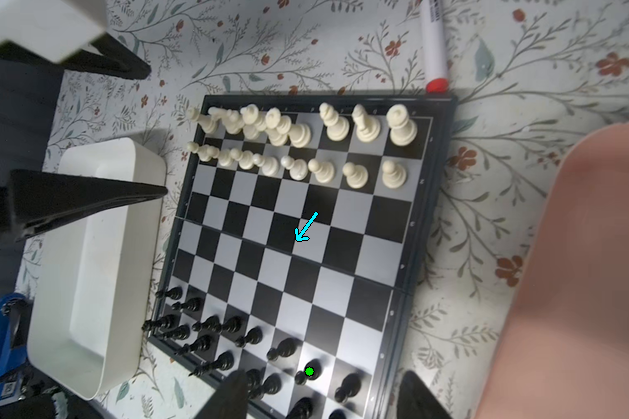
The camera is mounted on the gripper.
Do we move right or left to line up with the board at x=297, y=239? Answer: Left.
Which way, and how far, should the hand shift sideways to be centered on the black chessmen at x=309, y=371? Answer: Left 0.8 centimeters.
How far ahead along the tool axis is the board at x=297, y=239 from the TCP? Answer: 13.3 centimeters.
